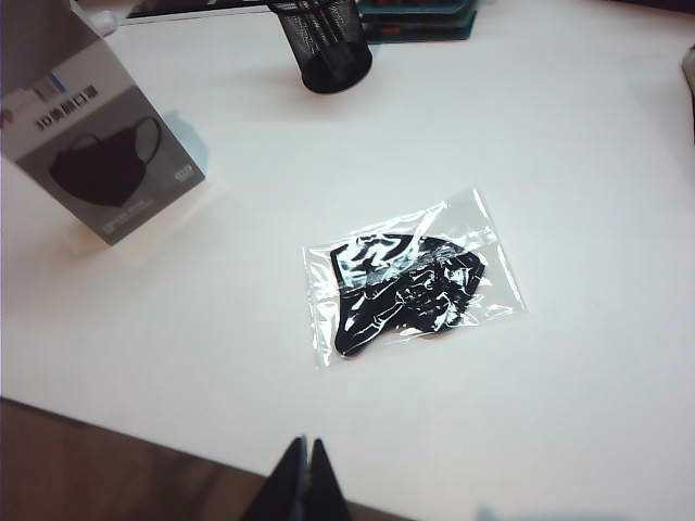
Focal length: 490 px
Operator: How far does the camera sit from the point at x=3, y=254?
Robot: Measured from the camera, the point at x=3, y=254 is 55.0 centimeters away.
Operator: Tell me the distance between the camera and the mask near x=407, y=287.
Robot: Relative to the camera, the mask near x=407, y=287 sits at a depth of 39.1 centimeters.
Operator: Farther one, the point at x=268, y=343 or the point at x=489, y=358?
Robot: In terms of distance to the camera, between the point at x=268, y=343 and the point at x=489, y=358 the larger belongs to the point at x=268, y=343.
Operator: So is the point at x=458, y=134 further from the camera than 20 centimeters, would you say? Yes or no?
Robot: Yes.
Operator: At what distance from the camera does the point at x=670, y=502 appear?
Robot: Relative to the camera, the point at x=670, y=502 sits at a depth of 27.7 centimeters.
Operator: In this image, is the point at x=55, y=328 over 26 centimeters away from the camera? Yes or no?
Robot: Yes.
Operator: what is distance between the mask near x=407, y=287 and the point at x=268, y=343
Robot: The actual distance between the mask near x=407, y=287 and the point at x=268, y=343 is close to 12.1 centimeters.
